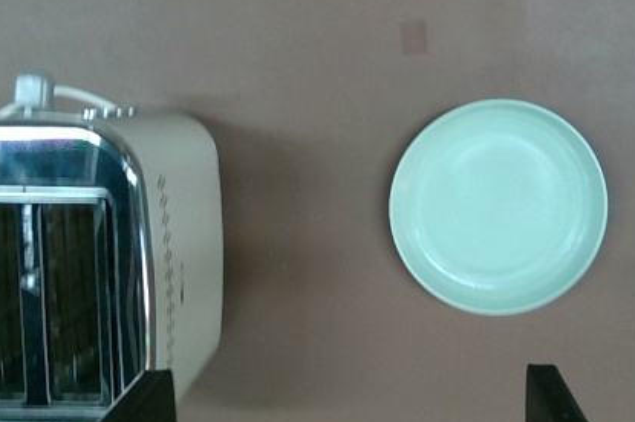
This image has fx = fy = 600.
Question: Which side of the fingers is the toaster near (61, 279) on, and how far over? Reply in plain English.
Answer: 21.9 centimetres to the left.

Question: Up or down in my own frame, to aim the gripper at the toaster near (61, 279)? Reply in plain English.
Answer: It's down in the gripper's frame.

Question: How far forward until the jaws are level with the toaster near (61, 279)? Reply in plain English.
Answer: I'd say 24.1 centimetres.

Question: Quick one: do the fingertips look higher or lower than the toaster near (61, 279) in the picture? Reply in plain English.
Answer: The fingertips are lower in the picture.

